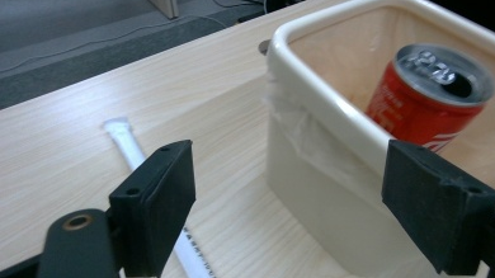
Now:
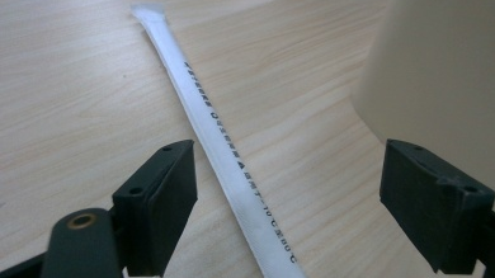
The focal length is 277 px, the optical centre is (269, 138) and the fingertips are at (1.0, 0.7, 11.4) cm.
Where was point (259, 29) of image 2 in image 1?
[199, 127]
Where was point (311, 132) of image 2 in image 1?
[237, 204]
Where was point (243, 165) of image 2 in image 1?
[190, 236]
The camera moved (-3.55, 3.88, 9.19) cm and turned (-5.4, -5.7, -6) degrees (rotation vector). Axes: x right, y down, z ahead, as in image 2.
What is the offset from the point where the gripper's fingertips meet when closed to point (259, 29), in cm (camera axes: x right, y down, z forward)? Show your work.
Same point in image 1: (199, 127)
Lens distortion: small
With the camera's turn undone = (199, 127) rotated by (5.4, 5.7, 6) degrees = (230, 95)
Shift in y = 95 - 29 = 66 px
Pixels from centre = 95 - 138 = -43 px
Depth = (focal length · move down - pixels from centre · move ahead) / shift = (277 · 3.88 - (-43) · 9.19) / 66 = (1074.76 - (-395.17)) / 66 = 1469.93 / 66 = 22.3 cm
Right of the camera = (x - centre x) · depth / focal length = (259 - 269) · 22.3 / 277 = -0.8 cm
Down from the camera = (y - centre y) · depth / focal length = (29 - 138) · 22.3 / 277 = -8.8 cm
From the fingertips = (right, down, depth) - fingertips = (-0.8, -8.8, 22.3) - (1.0, 0.7, 11.4) = (-1.8, -9.5, 10.9) cm
Would closing now pinch that exact spot? no
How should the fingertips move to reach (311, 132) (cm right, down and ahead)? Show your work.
Same point in image 1: (237, 204)
Lens distortion: small
With the camera's turn undone = (237, 204) rotated by (5.4, 5.7, 6) degrees = (260, 174)
Shift in x = 260 - 311 = -51 px
Pixels from centre = 260 - 269 = -9 px
Depth = (focal length · move right - pixels from centre · move ahead) / shift = (277 · (-3.55) - (-9) · 9.19) / (-51) = (-983.35 - (-82.71)) / (-51) = -900.64 / (-51) = 17.7 cm
Right of the camera = (x - centre x) · depth / focal length = (311 - 269) · 17.7 / 277 = 2.7 cm
Down from the camera = (y - centre y) · depth / focal length = (132 - 138) · 17.7 / 277 = -0.4 cm
From the fingertips = (right, down, depth) - fingertips = (2.7, -0.4, 17.7) - (1.0, 0.7, 11.4) = (1.7, -1.1, 6.3) cm
Would closing now pinch that exact spot? no
